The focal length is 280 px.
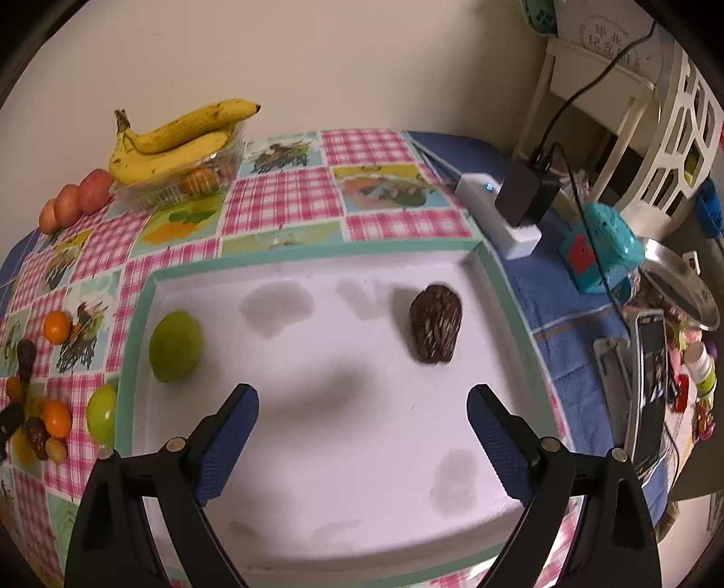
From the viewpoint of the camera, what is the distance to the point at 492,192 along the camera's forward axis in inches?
10.69

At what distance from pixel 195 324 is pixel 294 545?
0.16 m

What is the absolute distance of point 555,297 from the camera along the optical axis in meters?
0.23

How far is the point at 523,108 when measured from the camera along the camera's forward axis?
37.0 centimetres

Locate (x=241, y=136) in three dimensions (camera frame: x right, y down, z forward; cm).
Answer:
(-14.9, -21.8, 27.3)

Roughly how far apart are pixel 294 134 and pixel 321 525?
1.581ft

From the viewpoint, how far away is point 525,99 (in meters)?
0.35

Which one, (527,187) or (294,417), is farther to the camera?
(527,187)

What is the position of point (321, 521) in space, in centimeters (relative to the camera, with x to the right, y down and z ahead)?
(-2.4, 12.8, 13.2)

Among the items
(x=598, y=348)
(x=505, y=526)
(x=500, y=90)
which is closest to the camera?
(x=505, y=526)

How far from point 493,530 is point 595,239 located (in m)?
0.29

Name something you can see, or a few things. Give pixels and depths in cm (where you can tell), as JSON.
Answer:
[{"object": "green fruit", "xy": [175, 345], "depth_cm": 15.2}, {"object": "power strip", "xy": [494, 215], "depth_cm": 25.5}, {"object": "teal toy", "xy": [602, 253]}, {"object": "dark scaly fruit", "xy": [435, 322], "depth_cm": 17.7}, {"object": "phone", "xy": [652, 385]}, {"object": "white tray", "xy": [317, 489], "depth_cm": 14.3}]

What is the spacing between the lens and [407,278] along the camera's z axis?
0.23m

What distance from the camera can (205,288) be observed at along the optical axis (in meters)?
0.21

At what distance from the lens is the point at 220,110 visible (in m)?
0.24

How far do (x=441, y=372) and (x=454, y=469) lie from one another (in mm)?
69

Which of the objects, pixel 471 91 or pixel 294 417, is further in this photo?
pixel 471 91

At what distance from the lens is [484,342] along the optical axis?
201 mm
